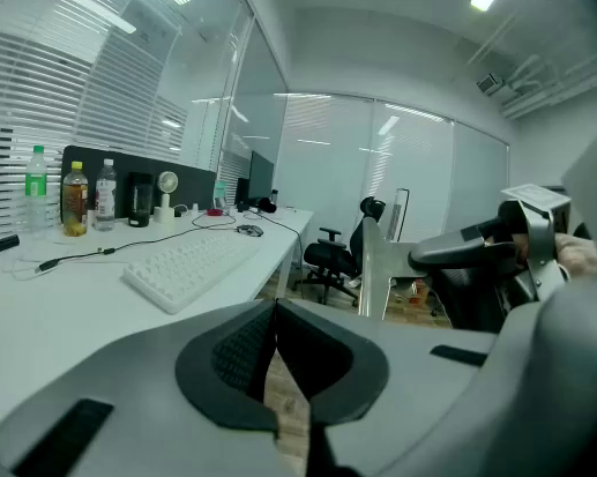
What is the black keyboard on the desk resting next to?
The keyboard on the desk is white, not black, and a dark cable lies next to it.

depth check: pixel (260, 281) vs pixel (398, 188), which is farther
That's pixel (398, 188).

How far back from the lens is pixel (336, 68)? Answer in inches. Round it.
Around 69 inches.

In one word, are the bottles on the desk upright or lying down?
Upright

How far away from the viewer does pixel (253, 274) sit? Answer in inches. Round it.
Maybe 15 inches.

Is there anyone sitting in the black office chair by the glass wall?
No, it's empty.

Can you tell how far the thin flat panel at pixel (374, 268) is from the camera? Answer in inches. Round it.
7 inches.

